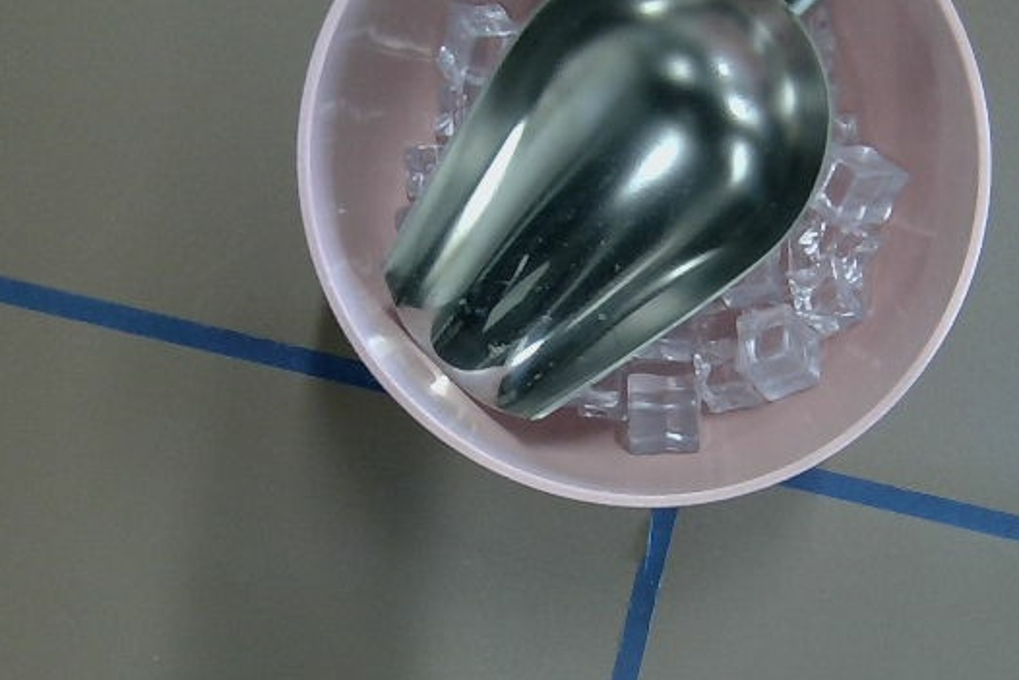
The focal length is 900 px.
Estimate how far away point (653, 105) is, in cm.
26.3
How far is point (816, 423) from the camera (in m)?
0.281
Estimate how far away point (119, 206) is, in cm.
34.7
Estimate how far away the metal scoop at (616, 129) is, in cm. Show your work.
True span ~ 9.7 cm
Edge pixels: (506, 59), (783, 235)
Apparent span = sqrt((783 - 506)**2 + (235 - 59)**2) = 328 px
Distance from the camera = focal length * true span / apparent span = 900 * 9.7 / 328 = 26.6 cm
